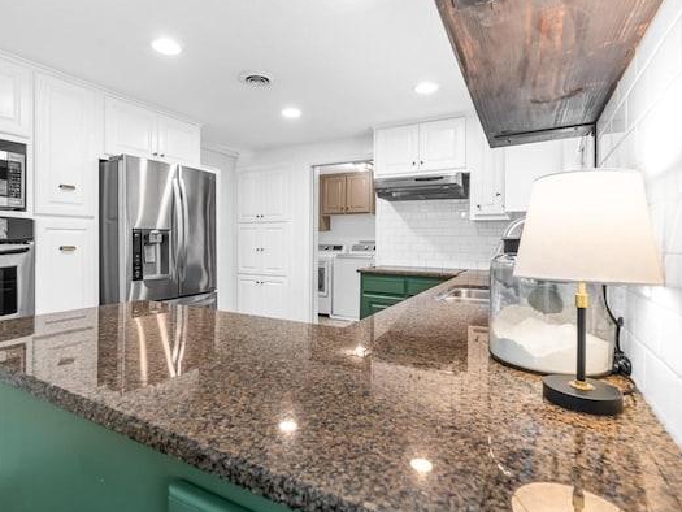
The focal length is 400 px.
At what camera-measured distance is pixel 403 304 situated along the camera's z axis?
1.63 meters

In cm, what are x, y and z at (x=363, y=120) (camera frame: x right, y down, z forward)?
(19, -125, 366)

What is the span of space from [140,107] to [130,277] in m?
1.40

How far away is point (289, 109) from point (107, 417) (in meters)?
3.17

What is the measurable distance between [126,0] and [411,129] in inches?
99.9

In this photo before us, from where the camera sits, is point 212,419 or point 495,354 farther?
point 495,354

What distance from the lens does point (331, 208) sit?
6.33m

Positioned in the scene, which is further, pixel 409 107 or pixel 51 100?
pixel 409 107

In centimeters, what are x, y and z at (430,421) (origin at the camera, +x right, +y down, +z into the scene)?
(12, 23, 57)

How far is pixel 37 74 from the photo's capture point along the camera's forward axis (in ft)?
7.86

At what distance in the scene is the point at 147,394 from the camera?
636 mm

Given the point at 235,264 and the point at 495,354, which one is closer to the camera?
the point at 495,354

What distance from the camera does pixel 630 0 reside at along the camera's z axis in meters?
0.70

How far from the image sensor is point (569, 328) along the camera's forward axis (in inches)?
31.7

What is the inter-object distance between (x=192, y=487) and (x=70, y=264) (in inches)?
102

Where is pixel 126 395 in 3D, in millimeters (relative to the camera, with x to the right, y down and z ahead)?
(-353, 230, 629)

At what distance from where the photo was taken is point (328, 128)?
3.91 meters

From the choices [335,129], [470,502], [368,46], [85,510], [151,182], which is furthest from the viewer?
[335,129]

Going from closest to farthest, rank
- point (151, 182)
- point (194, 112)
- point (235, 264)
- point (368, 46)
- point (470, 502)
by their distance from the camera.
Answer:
1. point (470, 502)
2. point (368, 46)
3. point (151, 182)
4. point (194, 112)
5. point (235, 264)

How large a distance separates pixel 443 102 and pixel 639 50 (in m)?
2.55

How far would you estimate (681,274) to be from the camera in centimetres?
58

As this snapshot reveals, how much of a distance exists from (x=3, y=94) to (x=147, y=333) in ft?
7.40

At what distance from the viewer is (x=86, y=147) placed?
2667mm
